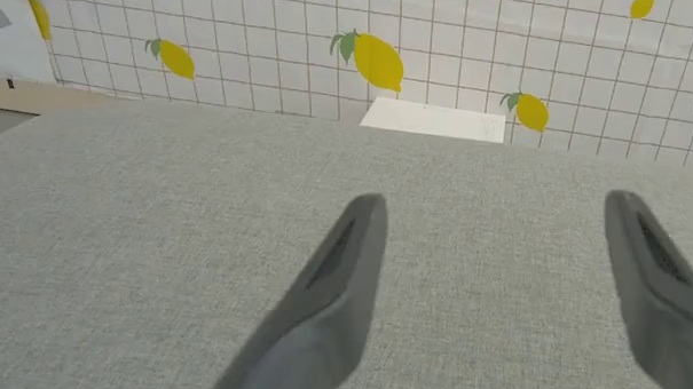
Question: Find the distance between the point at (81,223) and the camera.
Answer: Around 0.314 meters

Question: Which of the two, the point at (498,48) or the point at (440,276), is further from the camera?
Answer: The point at (498,48)

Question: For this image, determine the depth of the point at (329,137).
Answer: Around 0.389 meters

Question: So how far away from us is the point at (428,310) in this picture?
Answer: Around 0.244 meters

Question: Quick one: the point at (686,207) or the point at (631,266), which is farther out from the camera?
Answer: The point at (686,207)

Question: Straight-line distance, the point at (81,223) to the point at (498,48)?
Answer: Around 0.655 meters

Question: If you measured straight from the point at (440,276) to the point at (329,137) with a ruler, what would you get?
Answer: Around 0.158 meters

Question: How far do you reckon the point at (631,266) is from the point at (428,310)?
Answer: Around 0.167 meters

